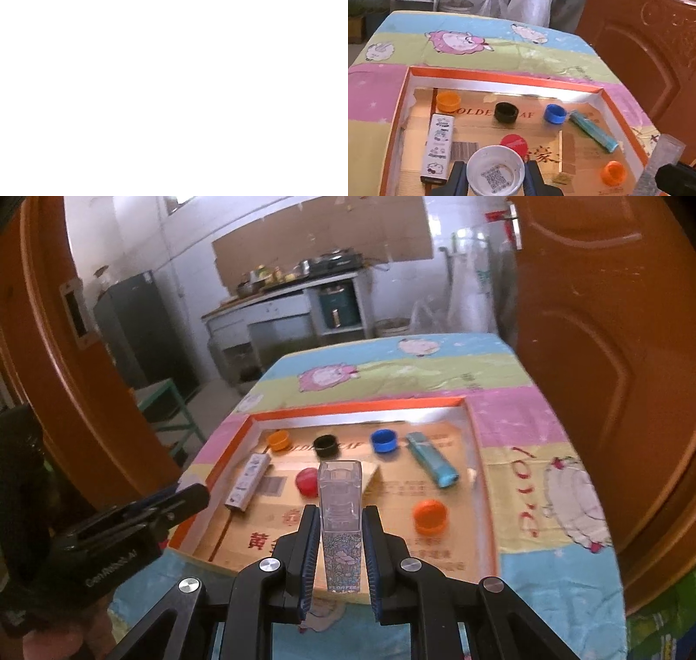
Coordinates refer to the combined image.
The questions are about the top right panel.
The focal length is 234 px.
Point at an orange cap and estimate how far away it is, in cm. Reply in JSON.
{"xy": [448, 101], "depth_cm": 28.0}
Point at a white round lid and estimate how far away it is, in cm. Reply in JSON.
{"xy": [496, 173], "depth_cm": 11.7}
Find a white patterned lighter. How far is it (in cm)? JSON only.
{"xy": [438, 148], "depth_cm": 21.8}
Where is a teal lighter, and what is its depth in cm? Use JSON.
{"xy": [594, 131], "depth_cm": 29.0}
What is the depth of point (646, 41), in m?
0.647
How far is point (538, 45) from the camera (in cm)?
50.9
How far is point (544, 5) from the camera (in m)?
1.347
